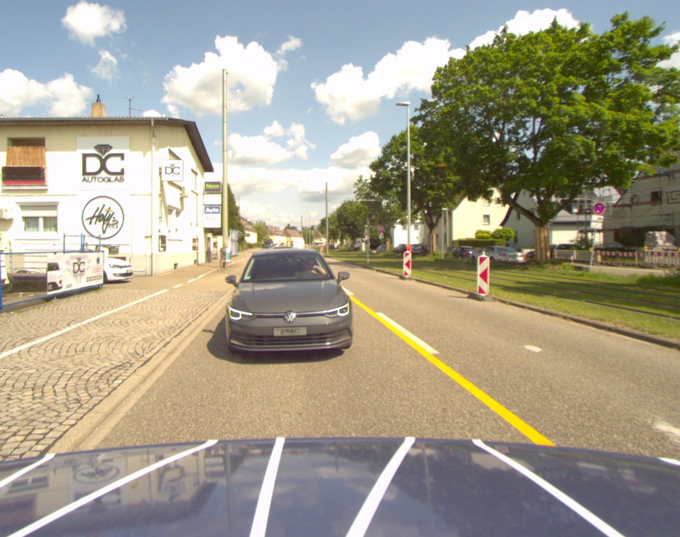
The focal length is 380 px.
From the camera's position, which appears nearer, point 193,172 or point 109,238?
point 109,238

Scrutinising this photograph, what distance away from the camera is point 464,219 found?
207ft

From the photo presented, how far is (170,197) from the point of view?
60.5 ft

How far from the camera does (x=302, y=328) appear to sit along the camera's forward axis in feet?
15.6

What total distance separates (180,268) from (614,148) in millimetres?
24487

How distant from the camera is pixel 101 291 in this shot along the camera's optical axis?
37.6 ft

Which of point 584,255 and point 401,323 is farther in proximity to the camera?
point 584,255

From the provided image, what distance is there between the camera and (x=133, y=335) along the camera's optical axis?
6.51 meters

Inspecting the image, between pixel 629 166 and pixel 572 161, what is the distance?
24.3 ft

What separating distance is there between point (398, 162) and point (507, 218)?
1997 centimetres

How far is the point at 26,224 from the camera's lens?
16108mm

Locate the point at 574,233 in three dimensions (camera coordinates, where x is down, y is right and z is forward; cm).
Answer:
(-393, 2461, 4587)

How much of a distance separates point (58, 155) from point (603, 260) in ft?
118

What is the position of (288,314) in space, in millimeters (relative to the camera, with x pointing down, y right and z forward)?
(578, -694, 4858)

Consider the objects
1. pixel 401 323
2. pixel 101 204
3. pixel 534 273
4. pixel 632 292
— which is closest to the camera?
pixel 401 323

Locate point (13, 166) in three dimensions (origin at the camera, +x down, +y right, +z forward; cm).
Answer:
(-465, -1502, 1520)

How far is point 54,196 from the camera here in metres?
15.8

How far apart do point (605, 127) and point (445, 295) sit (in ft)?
44.3

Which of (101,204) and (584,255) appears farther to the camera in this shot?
(584,255)

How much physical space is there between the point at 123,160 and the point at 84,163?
73.3 inches

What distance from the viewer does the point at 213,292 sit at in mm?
12829

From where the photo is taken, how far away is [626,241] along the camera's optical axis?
33451 millimetres

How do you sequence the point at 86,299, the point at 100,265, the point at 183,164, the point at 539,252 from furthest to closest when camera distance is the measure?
1. the point at 539,252
2. the point at 183,164
3. the point at 100,265
4. the point at 86,299
